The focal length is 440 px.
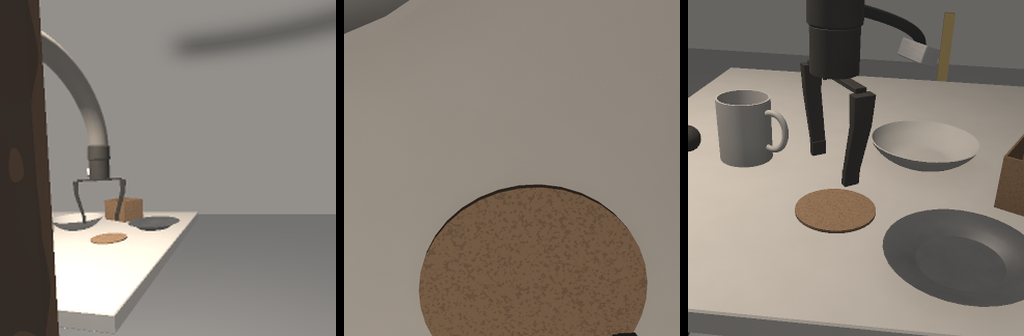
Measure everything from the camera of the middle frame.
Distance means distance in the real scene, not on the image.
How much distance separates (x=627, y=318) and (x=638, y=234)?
0.04 m

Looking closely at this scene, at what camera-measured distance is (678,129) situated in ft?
0.61

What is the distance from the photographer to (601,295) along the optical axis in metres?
0.20

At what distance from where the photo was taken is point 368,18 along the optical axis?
13.4 centimetres

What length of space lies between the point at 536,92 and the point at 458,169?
0.152 ft

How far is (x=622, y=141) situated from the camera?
0.19 m

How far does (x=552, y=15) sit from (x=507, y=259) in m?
0.10

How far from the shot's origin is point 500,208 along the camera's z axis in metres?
0.19

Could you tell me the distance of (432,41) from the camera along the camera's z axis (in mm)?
171

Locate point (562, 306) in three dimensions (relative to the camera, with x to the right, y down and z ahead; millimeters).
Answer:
(23, 65, 205)

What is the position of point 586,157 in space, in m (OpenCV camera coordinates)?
(0.032, -0.004, 0.189)

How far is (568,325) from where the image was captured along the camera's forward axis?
20.8 cm

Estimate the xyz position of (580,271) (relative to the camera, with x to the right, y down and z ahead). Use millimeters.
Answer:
(31, 47, 200)

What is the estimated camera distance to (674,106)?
0.604ft

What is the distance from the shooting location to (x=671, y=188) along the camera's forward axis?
19.5 cm
